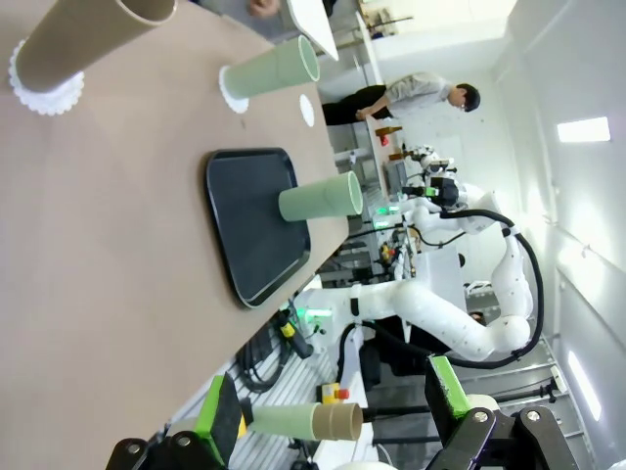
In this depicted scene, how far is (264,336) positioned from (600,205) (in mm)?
3058

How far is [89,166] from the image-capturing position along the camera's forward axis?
0.320 meters

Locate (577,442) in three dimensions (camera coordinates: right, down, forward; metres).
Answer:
(2.493, 1.882, 2.254)

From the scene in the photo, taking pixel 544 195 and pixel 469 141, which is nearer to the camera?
pixel 544 195

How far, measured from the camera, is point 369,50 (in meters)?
3.210

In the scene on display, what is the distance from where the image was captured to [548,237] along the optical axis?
356.4 cm

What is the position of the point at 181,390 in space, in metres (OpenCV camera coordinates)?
(-0.160, 0.184, 0.394)

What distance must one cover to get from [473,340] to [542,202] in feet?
11.884

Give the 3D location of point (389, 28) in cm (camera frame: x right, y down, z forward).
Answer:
(104.8, -282.8, 410.5)

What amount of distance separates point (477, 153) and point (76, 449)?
517.2 cm

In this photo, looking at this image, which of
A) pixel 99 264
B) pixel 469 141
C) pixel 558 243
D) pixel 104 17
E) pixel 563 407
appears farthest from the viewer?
pixel 469 141

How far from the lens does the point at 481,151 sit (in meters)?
4.487

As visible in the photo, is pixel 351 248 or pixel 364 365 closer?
pixel 364 365

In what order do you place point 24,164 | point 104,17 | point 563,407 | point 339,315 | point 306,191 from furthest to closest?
point 563,407
point 339,315
point 306,191
point 24,164
point 104,17

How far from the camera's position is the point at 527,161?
3862mm

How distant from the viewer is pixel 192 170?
0.488 meters

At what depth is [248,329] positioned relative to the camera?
561 millimetres

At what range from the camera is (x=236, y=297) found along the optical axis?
1.790 feet

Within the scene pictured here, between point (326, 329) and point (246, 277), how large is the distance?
22.93 inches

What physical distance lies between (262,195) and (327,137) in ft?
1.832

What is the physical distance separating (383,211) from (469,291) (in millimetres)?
1206

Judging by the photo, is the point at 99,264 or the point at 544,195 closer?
the point at 99,264

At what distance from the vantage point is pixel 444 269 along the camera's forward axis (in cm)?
251.1
